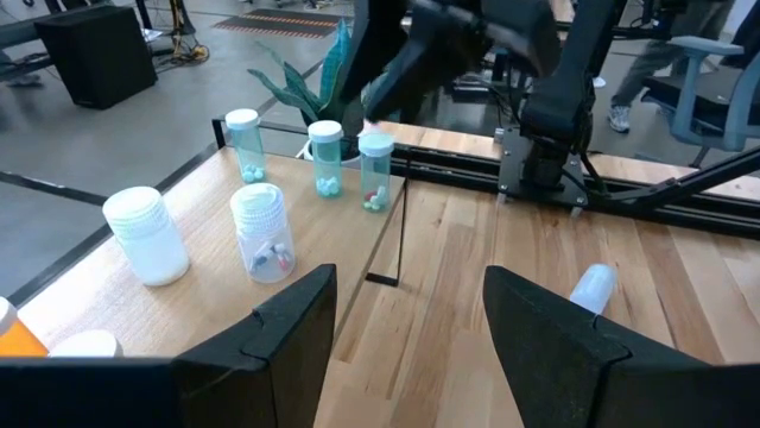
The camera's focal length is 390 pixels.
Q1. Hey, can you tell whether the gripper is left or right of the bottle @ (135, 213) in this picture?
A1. right

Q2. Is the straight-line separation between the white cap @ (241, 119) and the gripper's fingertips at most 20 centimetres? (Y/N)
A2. N

